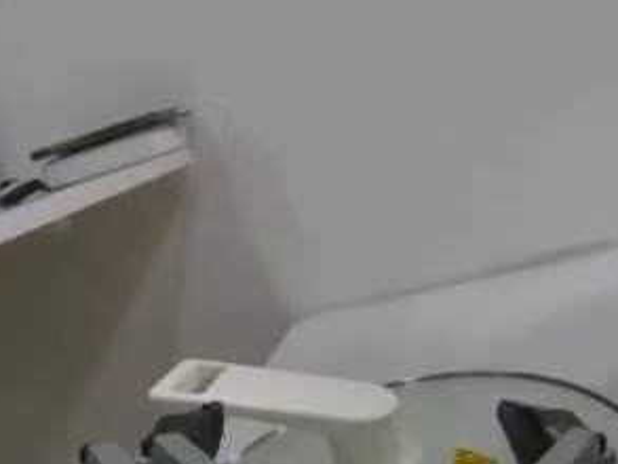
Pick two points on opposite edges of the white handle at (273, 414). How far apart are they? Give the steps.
Real size ≈ 13.7 cm
Opposite edges: (149, 397), (398, 433)
Size in the image = √((398 - 149)² + (433 - 397)²) = 252 px
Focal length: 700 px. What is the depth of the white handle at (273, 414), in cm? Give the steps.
Distance from the camera = focal length × real size / size in the image = 700 × 13.7 / 252 = 38.1 cm
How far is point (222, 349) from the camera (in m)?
0.788
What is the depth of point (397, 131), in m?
0.683
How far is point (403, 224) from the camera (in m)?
0.706
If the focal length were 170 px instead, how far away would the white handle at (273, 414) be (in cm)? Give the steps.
Distance from the camera = focal length × real size / size in the image = 170 × 13.7 / 252 = 9.2 cm
